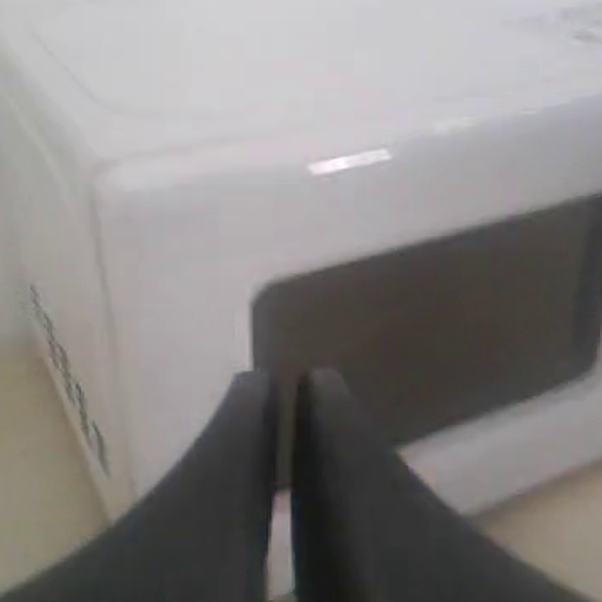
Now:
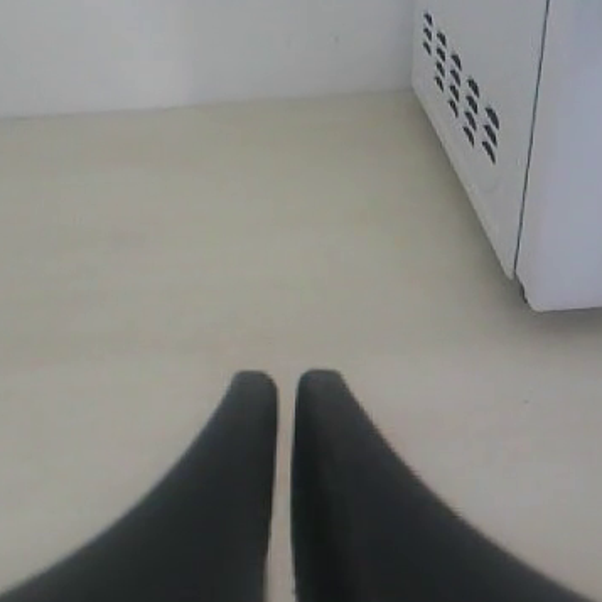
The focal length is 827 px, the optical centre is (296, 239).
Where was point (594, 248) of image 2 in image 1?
hidden
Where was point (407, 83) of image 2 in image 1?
[26, 333]
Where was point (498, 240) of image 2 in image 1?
hidden
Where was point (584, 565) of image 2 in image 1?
out of view
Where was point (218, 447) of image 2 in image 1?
on the gripper
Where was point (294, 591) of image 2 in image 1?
on the gripper
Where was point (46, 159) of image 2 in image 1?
out of view
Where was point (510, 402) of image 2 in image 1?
out of view
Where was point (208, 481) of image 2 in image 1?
on the gripper
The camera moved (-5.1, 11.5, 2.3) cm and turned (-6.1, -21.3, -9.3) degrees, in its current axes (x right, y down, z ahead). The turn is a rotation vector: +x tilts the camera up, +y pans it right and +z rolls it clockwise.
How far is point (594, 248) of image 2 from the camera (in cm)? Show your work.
Same point in image 1: hidden, so can't triangulate
Depth by eye ≈ 39.0 cm
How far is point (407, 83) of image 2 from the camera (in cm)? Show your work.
Same point in image 1: (26, 333)
Lens distortion: small
Without the rotation = (26, 333) rotated by (6.1, 21.3, 9.3) degrees = (338, 223)
Shift in y = 223 - 83 = 140 px
Pixels from centre = 223 - 239 = -16 px
Depth = (focal length × move down - pixels from centre × move ahead) / shift = (827 × 11.5 - (-16) × 2.3) / 140 = (9510.5 - (-36.8)) / 140 = 9547.3 / 140 = 68.2 cm
